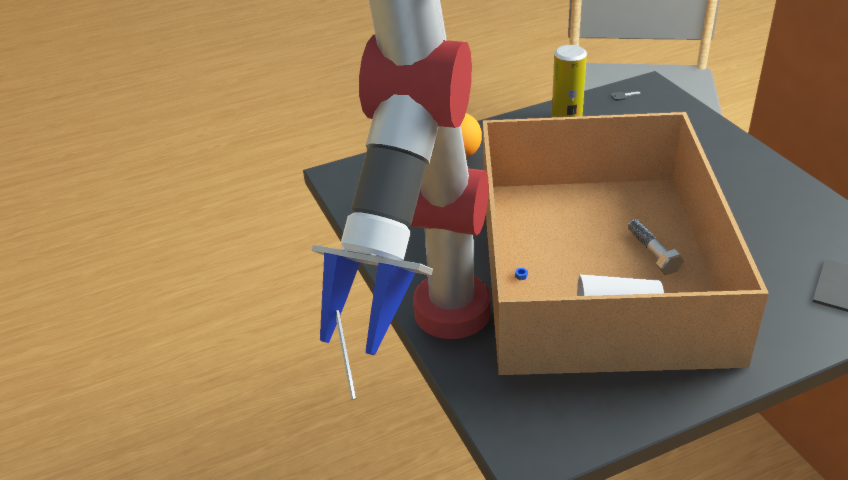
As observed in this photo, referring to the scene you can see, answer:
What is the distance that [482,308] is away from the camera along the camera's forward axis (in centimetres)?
108.5

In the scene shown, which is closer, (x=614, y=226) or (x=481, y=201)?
(x=481, y=201)

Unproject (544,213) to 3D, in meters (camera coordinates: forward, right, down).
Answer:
(1.285, 0.181, -0.040)

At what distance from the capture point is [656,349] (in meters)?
1.011

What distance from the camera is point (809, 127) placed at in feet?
5.524

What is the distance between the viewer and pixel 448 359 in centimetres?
106.5

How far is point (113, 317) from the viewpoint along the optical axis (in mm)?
2519

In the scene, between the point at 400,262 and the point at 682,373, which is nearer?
the point at 400,262

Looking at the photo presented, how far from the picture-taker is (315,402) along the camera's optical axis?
87.44 inches

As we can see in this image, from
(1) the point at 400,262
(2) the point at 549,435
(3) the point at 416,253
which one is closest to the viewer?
(1) the point at 400,262

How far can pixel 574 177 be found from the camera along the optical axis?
1.334 m

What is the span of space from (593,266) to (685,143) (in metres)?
0.242

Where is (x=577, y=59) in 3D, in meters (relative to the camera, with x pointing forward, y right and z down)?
(1.394, 0.250, -0.294)

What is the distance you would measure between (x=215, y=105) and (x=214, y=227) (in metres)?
0.842

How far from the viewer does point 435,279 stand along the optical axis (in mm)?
1062

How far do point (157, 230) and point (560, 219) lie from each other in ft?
6.273

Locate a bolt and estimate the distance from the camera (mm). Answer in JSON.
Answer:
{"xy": [659, 251], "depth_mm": 1166}

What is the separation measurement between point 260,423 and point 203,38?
7.842 feet
